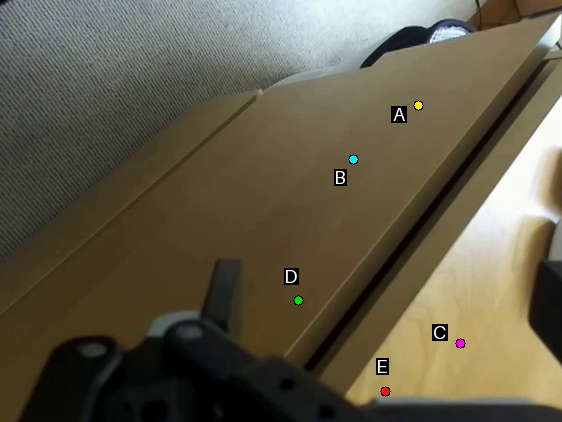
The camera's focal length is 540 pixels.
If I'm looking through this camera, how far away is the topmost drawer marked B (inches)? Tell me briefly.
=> Roughly 17.9in.
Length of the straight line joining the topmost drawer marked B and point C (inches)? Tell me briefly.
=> roughly 7.4in
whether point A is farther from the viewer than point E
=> yes
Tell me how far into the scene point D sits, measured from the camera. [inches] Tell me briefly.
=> Somewhere near 13.1in.
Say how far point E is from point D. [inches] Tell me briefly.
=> Roughly 3.1in in a straight line.
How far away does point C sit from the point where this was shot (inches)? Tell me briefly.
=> Around 12.6in.
